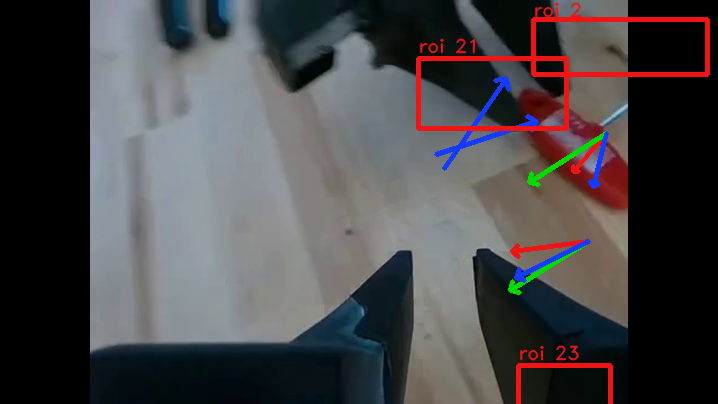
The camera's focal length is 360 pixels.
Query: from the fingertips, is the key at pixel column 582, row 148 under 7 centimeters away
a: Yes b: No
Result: b
